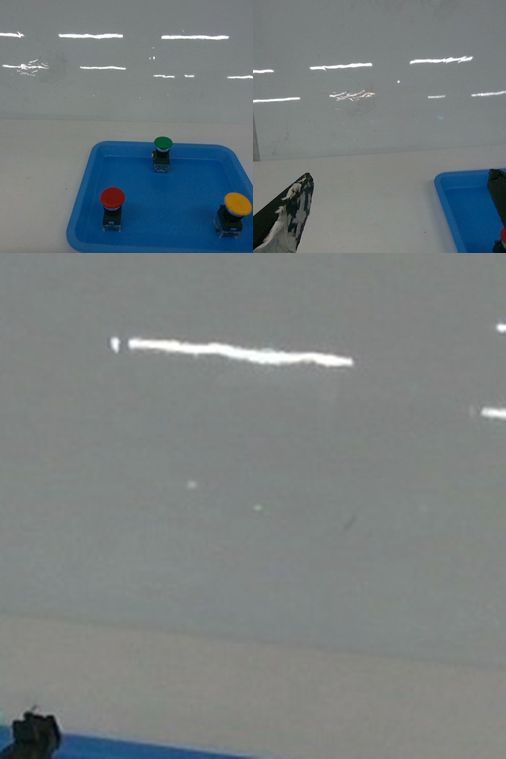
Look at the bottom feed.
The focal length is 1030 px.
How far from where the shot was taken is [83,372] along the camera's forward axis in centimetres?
65.9

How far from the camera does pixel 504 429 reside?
2.013 ft

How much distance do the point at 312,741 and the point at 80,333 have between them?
11.36 inches

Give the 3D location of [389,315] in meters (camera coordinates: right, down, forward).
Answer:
(0.082, -0.113, 0.616)

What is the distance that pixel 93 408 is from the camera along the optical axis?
661 mm

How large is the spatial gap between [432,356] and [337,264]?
78 millimetres

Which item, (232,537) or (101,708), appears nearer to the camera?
(101,708)

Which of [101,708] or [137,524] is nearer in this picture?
[101,708]

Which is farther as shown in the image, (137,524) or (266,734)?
(137,524)

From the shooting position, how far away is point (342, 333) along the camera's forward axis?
623 millimetres

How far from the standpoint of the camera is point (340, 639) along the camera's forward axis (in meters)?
0.653

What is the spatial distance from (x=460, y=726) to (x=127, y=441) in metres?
0.270

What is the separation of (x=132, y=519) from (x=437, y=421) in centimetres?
20.2

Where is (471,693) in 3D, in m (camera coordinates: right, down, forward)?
(0.128, 0.111, 0.592)

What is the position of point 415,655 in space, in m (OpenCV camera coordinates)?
(0.102, 0.095, 0.644)

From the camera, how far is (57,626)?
0.656 metres

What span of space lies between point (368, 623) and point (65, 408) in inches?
9.13

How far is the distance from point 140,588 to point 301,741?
0.175 metres

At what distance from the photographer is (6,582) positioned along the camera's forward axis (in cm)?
69.1

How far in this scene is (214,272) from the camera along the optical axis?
63.3 centimetres

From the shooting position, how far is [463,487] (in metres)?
0.624
